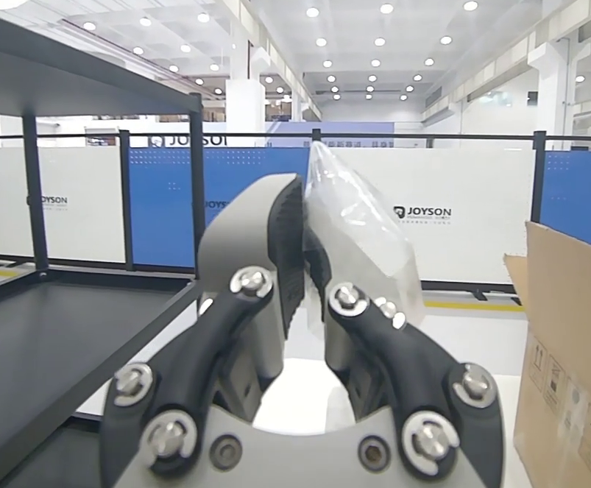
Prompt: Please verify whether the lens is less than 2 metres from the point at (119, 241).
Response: No.

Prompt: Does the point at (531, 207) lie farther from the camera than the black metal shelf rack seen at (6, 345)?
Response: Yes.

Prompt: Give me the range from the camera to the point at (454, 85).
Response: The estimated depth of the point at (454, 85) from the camera is 697.6 centimetres.

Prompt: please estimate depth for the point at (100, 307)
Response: The depth of the point at (100, 307) is 59.1 centimetres.

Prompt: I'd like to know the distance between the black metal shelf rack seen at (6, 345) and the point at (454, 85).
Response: Straight-line distance, the black metal shelf rack seen at (6, 345) to the point at (454, 85): 825.3 centimetres.

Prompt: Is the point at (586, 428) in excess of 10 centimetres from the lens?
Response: Yes.

